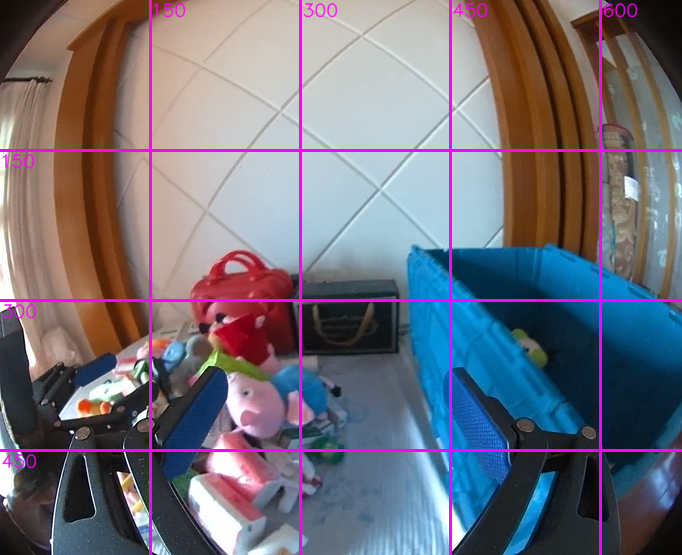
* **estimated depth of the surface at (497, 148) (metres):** 0.701
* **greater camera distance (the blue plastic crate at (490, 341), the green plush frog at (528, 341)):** green plush frog
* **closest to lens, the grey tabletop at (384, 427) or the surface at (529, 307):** grey tabletop at (384, 427)
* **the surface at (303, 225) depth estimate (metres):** 0.832
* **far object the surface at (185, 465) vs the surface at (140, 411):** surface at (140, 411)
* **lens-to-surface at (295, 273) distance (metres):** 0.889
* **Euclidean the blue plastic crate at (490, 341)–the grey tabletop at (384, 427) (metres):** 0.337
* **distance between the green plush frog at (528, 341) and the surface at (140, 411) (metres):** 0.702
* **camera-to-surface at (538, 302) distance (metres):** 0.541
